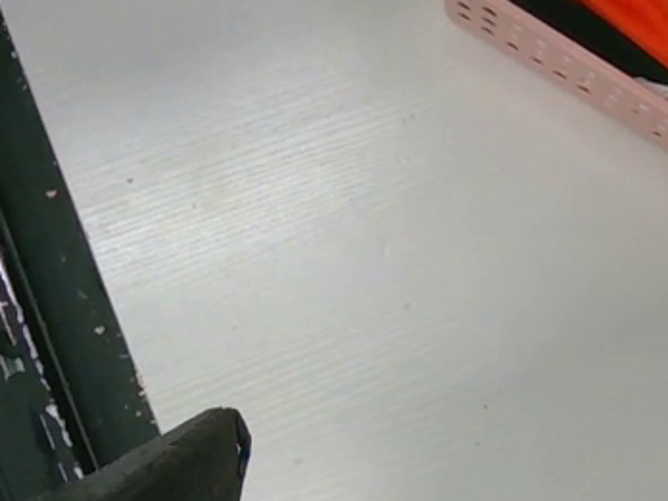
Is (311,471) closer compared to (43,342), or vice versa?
(311,471)

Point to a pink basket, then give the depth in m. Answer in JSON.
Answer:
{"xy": [667, 81], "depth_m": 0.380}

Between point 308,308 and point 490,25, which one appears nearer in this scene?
point 490,25

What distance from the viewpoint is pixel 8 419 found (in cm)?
47.9

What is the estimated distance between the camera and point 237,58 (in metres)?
0.48

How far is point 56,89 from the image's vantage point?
496 mm

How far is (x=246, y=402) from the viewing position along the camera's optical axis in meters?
0.47

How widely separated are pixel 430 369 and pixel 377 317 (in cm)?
4.1

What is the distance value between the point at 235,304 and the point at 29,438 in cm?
13.3

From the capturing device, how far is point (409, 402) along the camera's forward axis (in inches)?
17.84

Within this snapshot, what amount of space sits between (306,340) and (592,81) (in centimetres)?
20.4

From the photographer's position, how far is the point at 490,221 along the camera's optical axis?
0.46 metres

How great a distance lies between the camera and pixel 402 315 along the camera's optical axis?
45.8 cm

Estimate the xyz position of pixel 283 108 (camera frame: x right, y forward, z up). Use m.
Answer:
(-0.026, 0.478, 0.077)

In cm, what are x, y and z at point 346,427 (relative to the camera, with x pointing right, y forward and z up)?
(0.7, 45.7, -9.7)

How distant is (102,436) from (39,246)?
0.368 ft

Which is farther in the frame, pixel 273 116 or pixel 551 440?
pixel 273 116

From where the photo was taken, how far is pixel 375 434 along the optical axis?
1.489 feet
